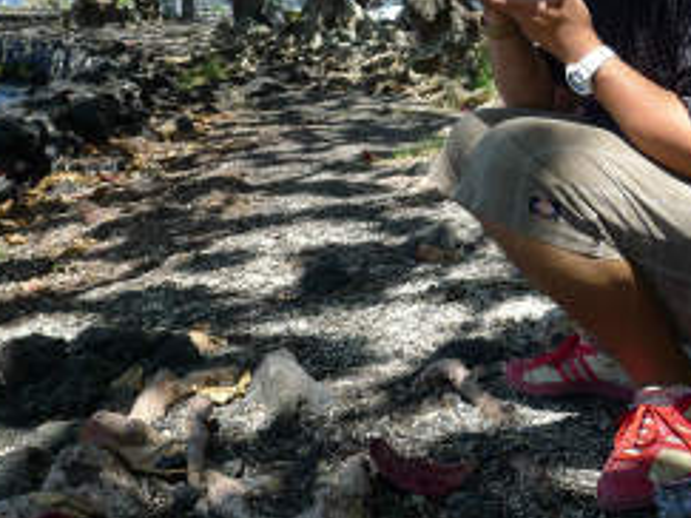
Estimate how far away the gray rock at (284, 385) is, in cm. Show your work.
Endpoints: (265, 354), (325, 415)
Real size ≈ 27.1 cm
Apparent size = √((325 - 265)² + (415 - 354)²) = 86 px
Focal length ≈ 920 px
Distance = focal length × real size / apparent size = 920 × 27.1 / 86 = 289.9 cm
